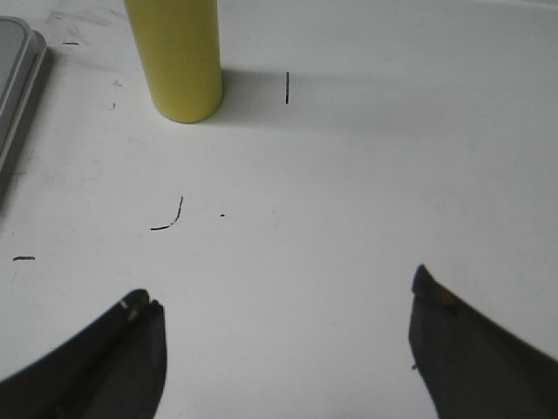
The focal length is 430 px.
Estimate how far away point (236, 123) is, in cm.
38.8
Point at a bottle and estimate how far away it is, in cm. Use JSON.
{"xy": [175, 30], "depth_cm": 28.9}
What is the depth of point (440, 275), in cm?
33.8
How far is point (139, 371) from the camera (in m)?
0.100
